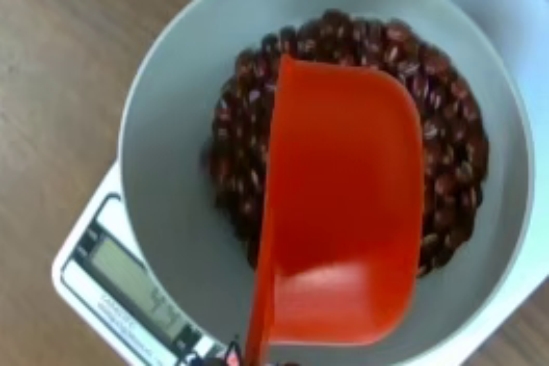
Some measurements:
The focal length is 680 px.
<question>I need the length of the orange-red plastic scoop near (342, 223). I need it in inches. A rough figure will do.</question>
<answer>Roughly 2 inches.</answer>
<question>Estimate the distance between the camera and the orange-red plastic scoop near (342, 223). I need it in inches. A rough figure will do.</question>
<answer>5 inches, roughly.</answer>
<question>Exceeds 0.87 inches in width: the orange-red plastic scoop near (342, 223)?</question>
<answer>Yes</answer>
